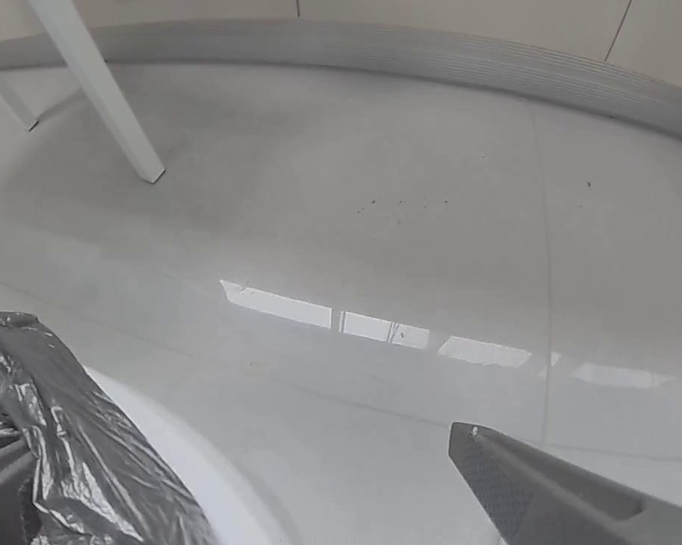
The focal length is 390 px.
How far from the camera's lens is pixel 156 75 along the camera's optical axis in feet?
1.825

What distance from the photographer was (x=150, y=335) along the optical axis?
353 millimetres

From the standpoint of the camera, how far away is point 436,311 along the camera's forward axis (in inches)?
14.81

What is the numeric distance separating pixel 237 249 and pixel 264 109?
9.13 inches

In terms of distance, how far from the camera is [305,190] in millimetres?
440

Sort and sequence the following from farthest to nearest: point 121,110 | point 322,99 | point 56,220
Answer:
1. point 322,99
2. point 56,220
3. point 121,110

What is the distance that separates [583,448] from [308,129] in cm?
46.6

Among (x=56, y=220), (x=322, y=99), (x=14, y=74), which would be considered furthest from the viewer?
(x=14, y=74)

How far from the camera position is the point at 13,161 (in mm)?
469

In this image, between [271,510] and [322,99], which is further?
[322,99]

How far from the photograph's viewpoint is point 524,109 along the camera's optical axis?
1.683 ft

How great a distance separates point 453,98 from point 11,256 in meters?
0.650

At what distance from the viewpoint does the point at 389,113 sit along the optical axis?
502mm

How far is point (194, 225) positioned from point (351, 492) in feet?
1.041

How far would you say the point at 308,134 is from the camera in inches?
18.98

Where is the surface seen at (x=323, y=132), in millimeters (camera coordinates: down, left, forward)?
(-181, 18, 484)

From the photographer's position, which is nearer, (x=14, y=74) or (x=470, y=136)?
(x=470, y=136)

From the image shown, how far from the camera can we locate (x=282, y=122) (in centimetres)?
49.4

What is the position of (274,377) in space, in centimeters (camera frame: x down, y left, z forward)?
(9.5, 5.8, 34.3)

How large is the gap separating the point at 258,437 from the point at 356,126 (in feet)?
1.274

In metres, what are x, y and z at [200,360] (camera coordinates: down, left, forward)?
(0.086, 0.130, 0.346)

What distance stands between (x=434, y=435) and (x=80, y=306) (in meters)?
0.381
